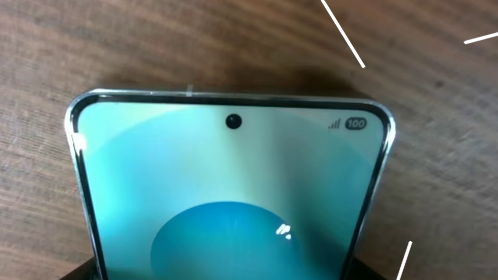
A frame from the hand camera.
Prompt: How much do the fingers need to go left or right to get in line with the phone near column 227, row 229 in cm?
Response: 0.1 cm right

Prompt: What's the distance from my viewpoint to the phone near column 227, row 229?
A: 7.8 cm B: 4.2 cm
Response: A

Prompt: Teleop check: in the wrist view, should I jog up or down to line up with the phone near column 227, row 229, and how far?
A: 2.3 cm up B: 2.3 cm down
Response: A

